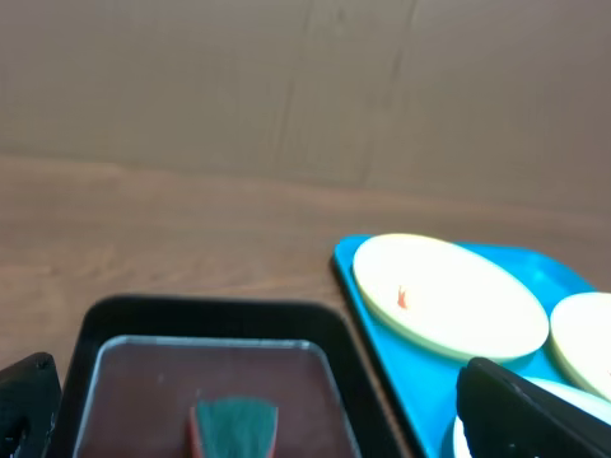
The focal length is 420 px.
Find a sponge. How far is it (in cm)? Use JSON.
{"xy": [234, 421], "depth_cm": 23.8}
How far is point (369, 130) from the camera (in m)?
0.61
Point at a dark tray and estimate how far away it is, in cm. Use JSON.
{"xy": [169, 350], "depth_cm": 30.8}
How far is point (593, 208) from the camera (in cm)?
75.5
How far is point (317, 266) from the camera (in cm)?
44.8
